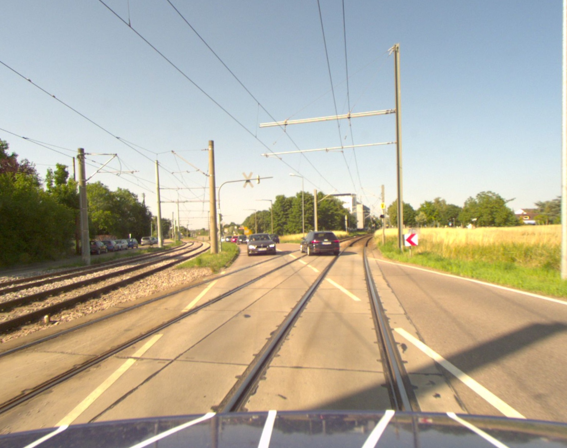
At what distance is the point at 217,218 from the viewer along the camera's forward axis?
22.2 meters

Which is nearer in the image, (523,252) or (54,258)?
(523,252)

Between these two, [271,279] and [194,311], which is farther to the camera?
[271,279]

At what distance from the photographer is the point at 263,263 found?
17523 mm

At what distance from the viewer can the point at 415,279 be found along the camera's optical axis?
10.0 metres

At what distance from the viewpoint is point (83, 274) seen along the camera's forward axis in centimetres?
1552

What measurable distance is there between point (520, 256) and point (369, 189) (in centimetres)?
3767

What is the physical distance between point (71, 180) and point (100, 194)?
3826cm

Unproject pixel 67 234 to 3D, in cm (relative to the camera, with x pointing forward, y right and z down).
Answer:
(3315, -2113, 100)

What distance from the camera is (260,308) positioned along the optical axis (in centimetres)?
734

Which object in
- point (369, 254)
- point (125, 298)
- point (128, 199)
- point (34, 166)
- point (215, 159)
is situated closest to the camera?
point (125, 298)

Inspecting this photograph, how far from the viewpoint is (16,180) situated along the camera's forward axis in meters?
27.0

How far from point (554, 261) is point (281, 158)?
14501 mm

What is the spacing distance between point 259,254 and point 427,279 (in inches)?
500

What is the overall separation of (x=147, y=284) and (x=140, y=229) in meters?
70.1

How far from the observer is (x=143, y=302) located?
842cm

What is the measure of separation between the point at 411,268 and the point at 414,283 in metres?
3.34

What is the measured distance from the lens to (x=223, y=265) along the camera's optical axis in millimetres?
15427

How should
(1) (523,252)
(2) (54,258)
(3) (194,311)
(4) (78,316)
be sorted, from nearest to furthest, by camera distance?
1. (3) (194,311)
2. (4) (78,316)
3. (1) (523,252)
4. (2) (54,258)

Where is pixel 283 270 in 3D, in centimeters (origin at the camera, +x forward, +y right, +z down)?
(1425, -4, 194)

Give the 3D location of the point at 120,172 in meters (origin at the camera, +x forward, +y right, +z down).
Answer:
(21.85, -10.40, -3.24)

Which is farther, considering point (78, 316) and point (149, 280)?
point (149, 280)

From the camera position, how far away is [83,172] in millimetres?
21351
